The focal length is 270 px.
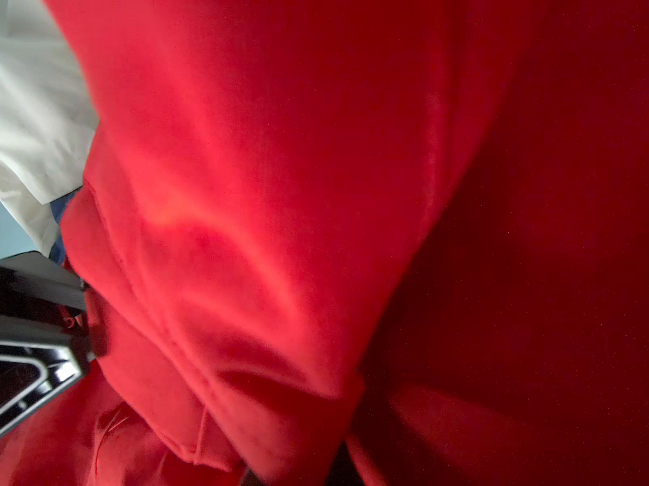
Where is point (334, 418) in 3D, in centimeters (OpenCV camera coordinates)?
(0.2, 4.2, 7.1)

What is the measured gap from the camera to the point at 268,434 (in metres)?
0.07

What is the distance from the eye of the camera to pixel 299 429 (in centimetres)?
6.7

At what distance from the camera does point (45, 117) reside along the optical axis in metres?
0.26

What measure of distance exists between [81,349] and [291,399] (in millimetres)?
96

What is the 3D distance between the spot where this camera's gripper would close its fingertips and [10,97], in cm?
39.3

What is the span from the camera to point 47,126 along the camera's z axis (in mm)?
266

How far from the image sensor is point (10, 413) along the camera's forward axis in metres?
0.11

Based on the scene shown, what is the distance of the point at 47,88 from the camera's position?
0.25m

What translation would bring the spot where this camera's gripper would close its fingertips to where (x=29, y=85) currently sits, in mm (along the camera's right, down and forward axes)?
(-287, -195, 149)

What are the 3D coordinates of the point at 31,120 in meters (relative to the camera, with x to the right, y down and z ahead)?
(-0.311, -0.121, 0.262)

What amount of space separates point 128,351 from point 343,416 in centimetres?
8.8

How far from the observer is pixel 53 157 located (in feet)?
0.91

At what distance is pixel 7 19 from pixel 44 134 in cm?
11.5

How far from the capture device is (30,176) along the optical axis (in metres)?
0.28

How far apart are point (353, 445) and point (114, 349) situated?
0.326 feet

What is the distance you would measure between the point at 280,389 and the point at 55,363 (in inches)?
3.93

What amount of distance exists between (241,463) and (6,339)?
0.331 ft

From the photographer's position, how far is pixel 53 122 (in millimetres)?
264

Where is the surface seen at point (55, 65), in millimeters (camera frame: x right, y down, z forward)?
(-272, -167, 249)
